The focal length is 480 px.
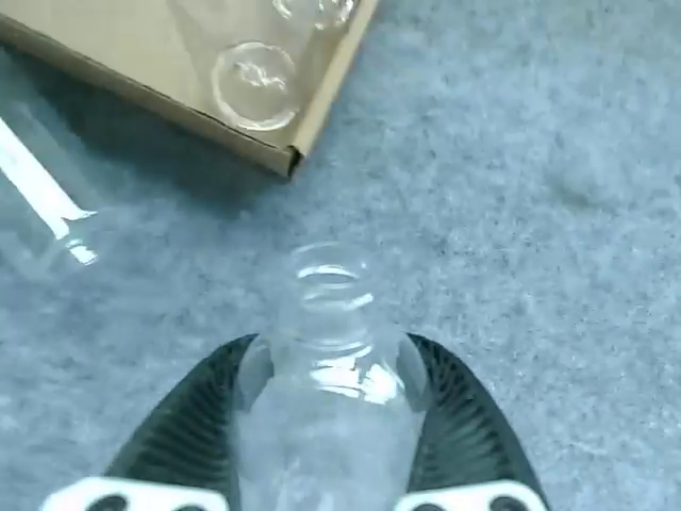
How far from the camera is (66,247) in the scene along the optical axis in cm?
18.2

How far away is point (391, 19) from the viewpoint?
207 mm

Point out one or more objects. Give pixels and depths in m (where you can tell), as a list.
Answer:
- uncapped clear bottle (331, 425)
- cardboard box (105, 37): 0.187 m

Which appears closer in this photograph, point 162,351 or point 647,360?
point 162,351

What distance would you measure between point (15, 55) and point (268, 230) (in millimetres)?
116

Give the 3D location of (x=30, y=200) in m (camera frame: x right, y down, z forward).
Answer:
(-0.121, -0.021, 0.181)

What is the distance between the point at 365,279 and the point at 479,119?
87mm

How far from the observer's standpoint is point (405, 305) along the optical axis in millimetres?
202

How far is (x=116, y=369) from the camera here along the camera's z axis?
0.600 ft

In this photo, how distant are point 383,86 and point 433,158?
0.122ft

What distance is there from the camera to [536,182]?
214 mm

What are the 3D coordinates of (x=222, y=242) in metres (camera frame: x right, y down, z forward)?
(-0.052, -0.006, 0.192)

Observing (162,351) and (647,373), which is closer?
(162,351)

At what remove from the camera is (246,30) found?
0.644 feet

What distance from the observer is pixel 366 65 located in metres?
0.204

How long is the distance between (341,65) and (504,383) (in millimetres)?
145

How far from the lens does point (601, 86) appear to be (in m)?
0.222
